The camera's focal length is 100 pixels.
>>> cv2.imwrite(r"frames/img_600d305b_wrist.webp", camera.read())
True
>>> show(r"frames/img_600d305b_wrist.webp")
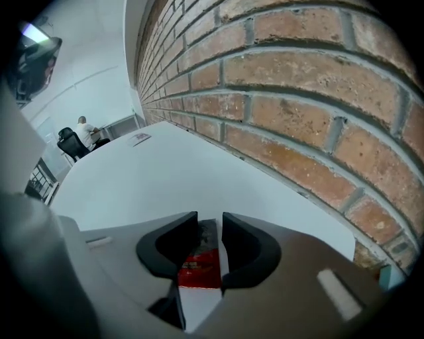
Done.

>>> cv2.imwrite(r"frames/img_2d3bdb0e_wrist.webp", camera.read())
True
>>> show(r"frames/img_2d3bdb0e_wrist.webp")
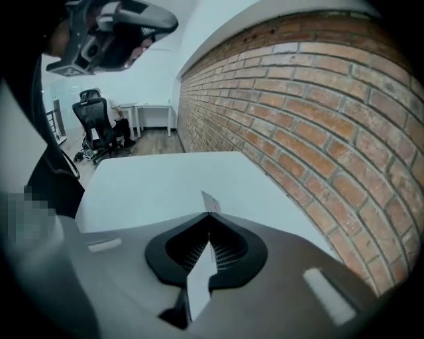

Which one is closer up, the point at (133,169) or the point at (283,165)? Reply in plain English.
Of the point at (133,169) and the point at (283,165), the shallower in depth is the point at (133,169).
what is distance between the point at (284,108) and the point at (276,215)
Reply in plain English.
The distance from the point at (284,108) to the point at (276,215) is 13.4 inches.
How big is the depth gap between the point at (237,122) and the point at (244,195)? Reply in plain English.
How much farther the point at (237,122) is than the point at (244,195) from the camera: 8.6 inches.
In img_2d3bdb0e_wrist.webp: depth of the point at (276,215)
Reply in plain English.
The point at (276,215) appears at a camera distance of 8.9 inches.
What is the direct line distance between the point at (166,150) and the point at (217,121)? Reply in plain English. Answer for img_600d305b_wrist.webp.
Taking depth into account, the point at (166,150) and the point at (217,121) are 5.7 inches apart.
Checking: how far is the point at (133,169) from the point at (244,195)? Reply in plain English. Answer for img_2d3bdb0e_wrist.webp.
The 3D distance between the point at (133,169) and the point at (244,195) comes to 13.1 inches.
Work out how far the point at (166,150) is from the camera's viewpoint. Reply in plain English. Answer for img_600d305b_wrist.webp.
From the lens, the point at (166,150) is about 9.5 inches away.
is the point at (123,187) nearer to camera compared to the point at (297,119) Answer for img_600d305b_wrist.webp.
No.
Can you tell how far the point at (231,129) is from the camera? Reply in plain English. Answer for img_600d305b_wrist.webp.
The camera's distance to the point at (231,129) comes out to 7.0 inches.
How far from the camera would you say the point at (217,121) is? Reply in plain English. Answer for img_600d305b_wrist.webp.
The photo places the point at (217,121) at a depth of 7.8 inches.
